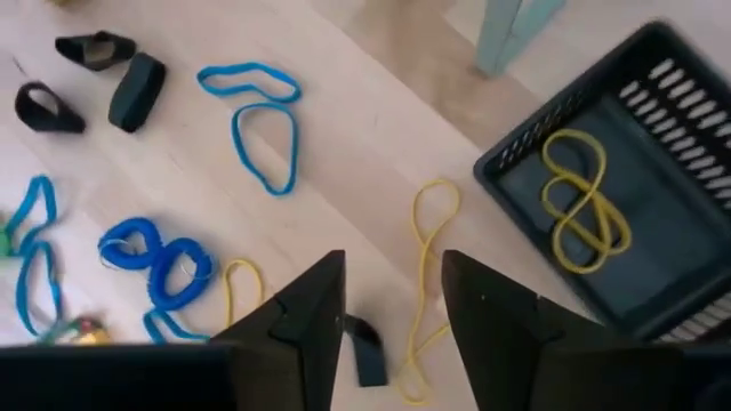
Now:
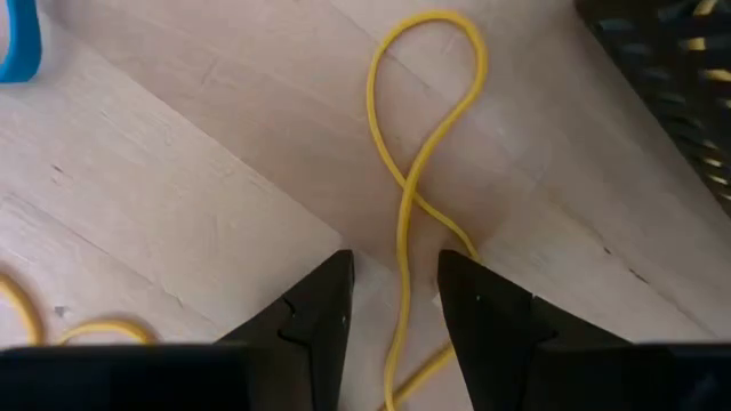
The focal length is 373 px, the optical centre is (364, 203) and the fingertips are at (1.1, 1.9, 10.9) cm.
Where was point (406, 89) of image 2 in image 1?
[427, 208]
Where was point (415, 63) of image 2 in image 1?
[431, 198]
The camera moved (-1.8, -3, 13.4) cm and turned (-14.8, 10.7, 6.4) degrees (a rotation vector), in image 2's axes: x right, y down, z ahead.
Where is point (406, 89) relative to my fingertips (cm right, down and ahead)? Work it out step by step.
Match in image 1: (427, 208)
Lens distortion: small
With the camera's turn undone = (427, 208) rotated by (14.8, -10.7, -6.4) degrees = (352, 107)
Parallax in x = 352 - 406 = -54 px
Pixels from centre = 352 - 364 = -12 px
Depth = (focal length × move right - pixels from centre × move ahead) / parallax = (373 × (-1.8) - (-12) × 13.4) / (-54) = (-671.4 - (-160.8)) / (-54) = -510.6 / (-54) = 9.5 cm
Right of the camera = (x - centre x) × depth / focal length = (406 - 364) × 9.5 / 373 = 1.1 cm
Down from the camera = (y - centre y) × depth / focal length = (89 - 203) × 9.5 / 373 = -2.9 cm
Offset = (right, down, depth) - fingertips = (1.1, -2.9, 9.5) - (1.1, 1.9, 10.9) = (0.0, -4.8, -1.4) cm
Would closing now pinch that exact spot? no
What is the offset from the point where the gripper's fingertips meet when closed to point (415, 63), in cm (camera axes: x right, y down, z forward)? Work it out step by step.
Match in image 1: (431, 198)
Lens distortion: small
With the camera's turn undone = (431, 198) rotated by (14.8, -10.7, -6.4) degrees = (355, 96)
Parallax in x = 355 - 415 = -60 px
Pixels from centre = 355 - 364 = -9 px
Depth = (focal length × move right - pixels from centre × move ahead) / parallax = (373 × (-1.8) - (-9) × 13.4) / (-60) = (-671.4 - (-120.6)) / (-60) = -550.8 / (-60) = 9.2 cm
Right of the camera = (x - centre x) × depth / focal length = (415 - 364) × 9.2 / 373 = 1.3 cm
Down from the camera = (y - centre y) × depth / focal length = (63 - 203) × 9.2 / 373 = -3.5 cm
Offset = (right, down, depth) - fingertips = (1.3, -3.5, 9.2) - (1.1, 1.9, 10.9) = (0.2, -5.4, -1.7) cm
Would closing now pinch that exact spot? no
